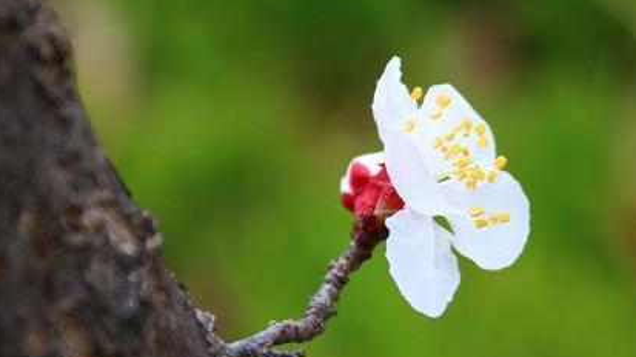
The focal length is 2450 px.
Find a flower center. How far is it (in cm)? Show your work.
Location: (461, 154)
Edge pixels: (421, 88), (502, 222)
Size in pixels = √((502 − 421)² + (222 − 88)²) = 157 px
Actual size ≈ 1.6 cm
Depth = focal length × actual size ÷ size in pixels = 2450 × 1.6 ÷ 157 = 25.0 cm
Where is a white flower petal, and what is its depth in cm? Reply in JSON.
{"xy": [422, 262], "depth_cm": 22.1}
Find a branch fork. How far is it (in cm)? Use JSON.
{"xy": [314, 308], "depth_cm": 21.7}
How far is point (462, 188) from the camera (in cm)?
23.8
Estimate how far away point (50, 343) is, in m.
0.184
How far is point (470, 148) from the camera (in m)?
0.245
